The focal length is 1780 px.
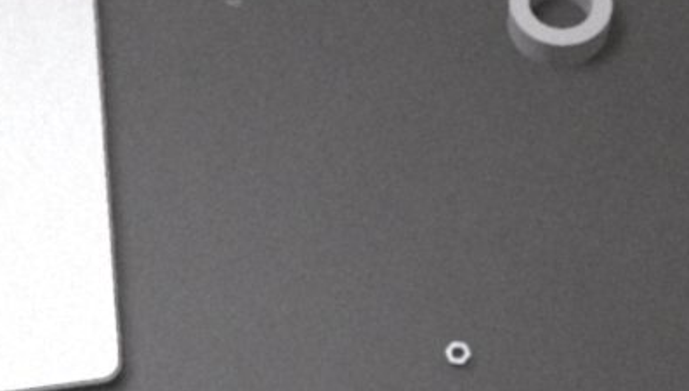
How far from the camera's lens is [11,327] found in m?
0.80

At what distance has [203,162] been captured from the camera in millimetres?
853

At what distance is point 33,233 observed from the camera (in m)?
0.82

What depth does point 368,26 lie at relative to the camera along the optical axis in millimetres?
888

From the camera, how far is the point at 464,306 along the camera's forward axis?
0.81 meters
